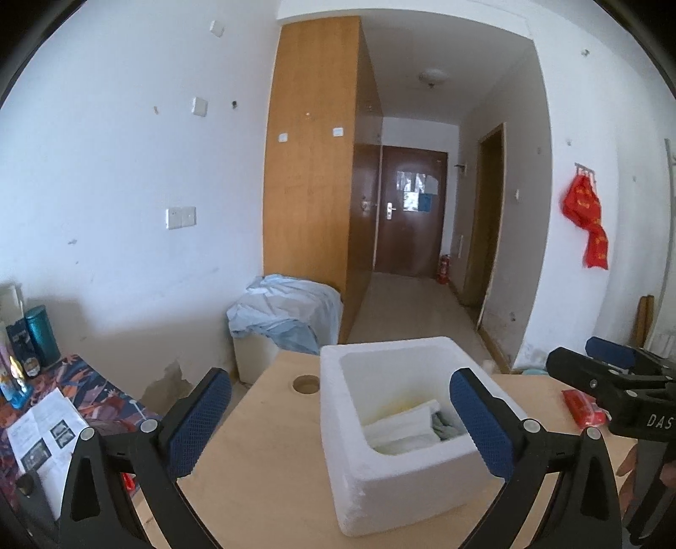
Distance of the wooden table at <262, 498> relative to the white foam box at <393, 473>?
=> About 8.2 inches
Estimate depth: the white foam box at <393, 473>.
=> About 5.6 inches
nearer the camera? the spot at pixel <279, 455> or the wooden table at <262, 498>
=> The wooden table at <262, 498>
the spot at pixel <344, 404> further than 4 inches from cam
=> Yes
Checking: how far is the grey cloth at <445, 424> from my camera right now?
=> About 10.8 inches
